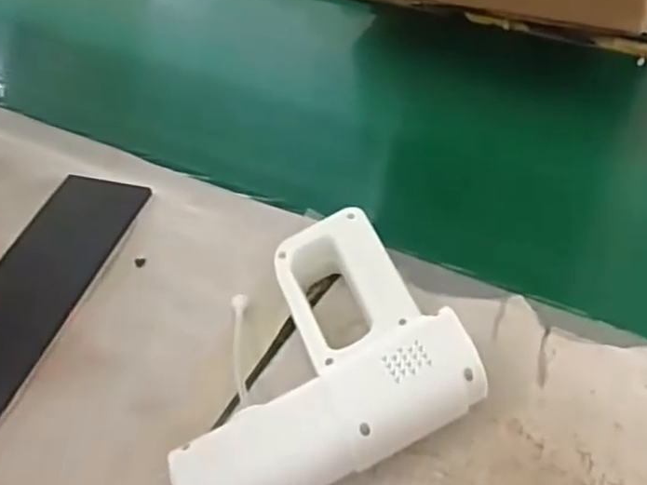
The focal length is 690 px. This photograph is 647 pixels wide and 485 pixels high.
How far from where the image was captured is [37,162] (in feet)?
2.42

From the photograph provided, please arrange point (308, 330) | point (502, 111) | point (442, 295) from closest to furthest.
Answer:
point (308, 330) < point (442, 295) < point (502, 111)

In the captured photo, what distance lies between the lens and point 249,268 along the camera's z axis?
0.61 meters

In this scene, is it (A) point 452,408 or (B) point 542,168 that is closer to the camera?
(A) point 452,408

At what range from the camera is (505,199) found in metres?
0.88

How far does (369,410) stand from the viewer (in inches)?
17.16

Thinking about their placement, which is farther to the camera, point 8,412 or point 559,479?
point 8,412

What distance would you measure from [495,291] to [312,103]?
14.99 inches

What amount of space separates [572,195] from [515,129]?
11.6 cm

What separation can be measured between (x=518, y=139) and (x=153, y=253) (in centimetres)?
48.4

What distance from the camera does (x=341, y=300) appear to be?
1.860 feet

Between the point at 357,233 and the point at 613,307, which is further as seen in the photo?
the point at 613,307

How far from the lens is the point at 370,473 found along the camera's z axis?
0.48 metres

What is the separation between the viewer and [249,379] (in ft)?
1.73

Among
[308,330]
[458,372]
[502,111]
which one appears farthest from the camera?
[502,111]

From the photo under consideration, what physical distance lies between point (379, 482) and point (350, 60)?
607 mm

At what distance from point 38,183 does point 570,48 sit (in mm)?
630

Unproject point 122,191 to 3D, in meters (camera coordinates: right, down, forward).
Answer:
(-0.193, -0.050, 0.687)

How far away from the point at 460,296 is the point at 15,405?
14.13 inches

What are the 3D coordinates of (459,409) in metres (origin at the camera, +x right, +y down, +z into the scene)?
(0.092, 0.112, 0.459)

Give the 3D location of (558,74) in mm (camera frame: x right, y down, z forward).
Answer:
(297, -212, 844)

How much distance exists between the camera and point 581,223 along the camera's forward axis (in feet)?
2.90

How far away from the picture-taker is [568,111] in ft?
2.79
